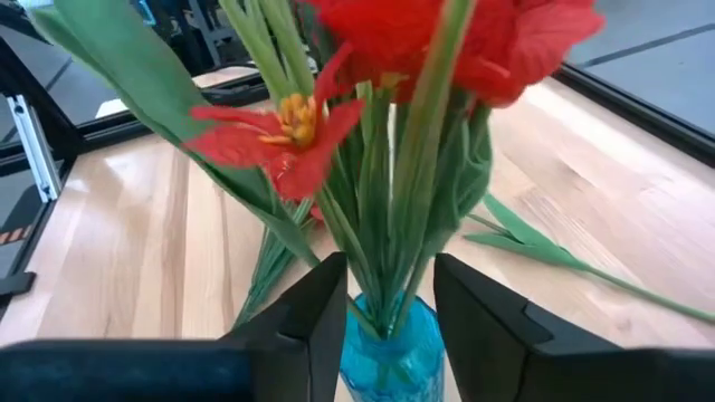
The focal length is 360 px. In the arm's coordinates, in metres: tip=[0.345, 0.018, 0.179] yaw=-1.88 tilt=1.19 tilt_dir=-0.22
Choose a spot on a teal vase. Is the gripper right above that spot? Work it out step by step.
Teal vase: at (393, 367)
Going straight down, the gripper lands at: (416, 358)
Error right in the image ≈ -0.010 m
Error up in the image ≈ -0.003 m
Image right, in the arm's axes = (cos(yaw), sin(yaw)) = (cos(-1.88), sin(-1.88)) = (-0.304, -0.953)
Image up, in the arm's axes = (-sin(yaw), cos(yaw)) = (0.953, -0.304)
Move = error right × image right + error up × image up = -0.010 × (-0.304, -0.953) + (-0.003) × (0.953, -0.304) = (0.000, 0.010) m
Target = tip + move = (0.345, 0.018) + (0.000, 0.010) = (0.345, 0.028) m
Length of the move = √(0.000² + 0.010²) = 0.010 m
Lined up (within 0.02 m)? 0.010 < 0.02, so yes
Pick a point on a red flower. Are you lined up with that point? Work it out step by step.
Red flower: at (284, 141)
Going straight down, the gripper lands at: (416, 358)
Error right in the image ≈ -0.019 m
Error up in the image ≈ 0.002 m
Image right, in the arm's axes = (cos(yaw), sin(yaw)) = (cos(-1.88), sin(-1.88)) = (-0.304, -0.953)
Image up, in the arm's axes = (-sin(yaw), cos(yaw)) = (0.953, -0.304)
Move = error right × image right + error up × image up = -0.019 × (-0.304, -0.953) + 0.002 × (0.953, -0.304) = (0.008, 0.017) m
Target = tip + move = (0.345, 0.018) + (0.008, 0.017) = (0.353, 0.035) m
Length of the move = √(0.008² + 0.017²) = 0.019 m
Lined up (within 0.02 m)? 0.019 < 0.02, so yes
